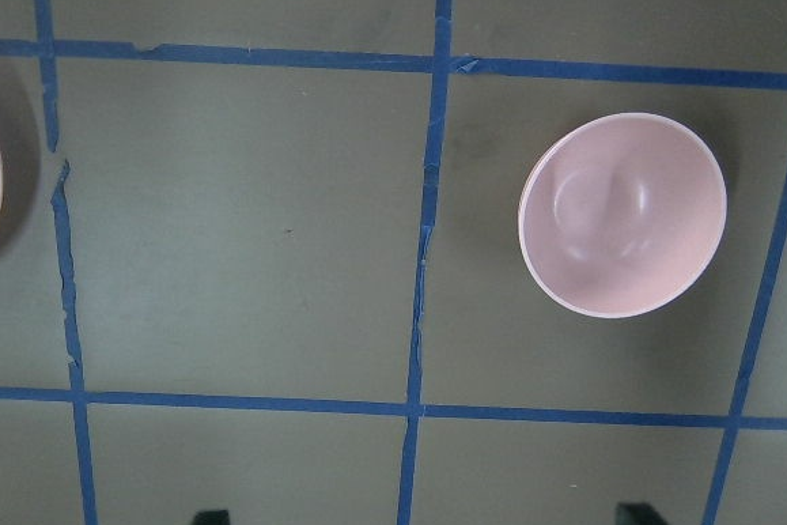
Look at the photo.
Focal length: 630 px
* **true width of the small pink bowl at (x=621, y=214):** 118 millimetres
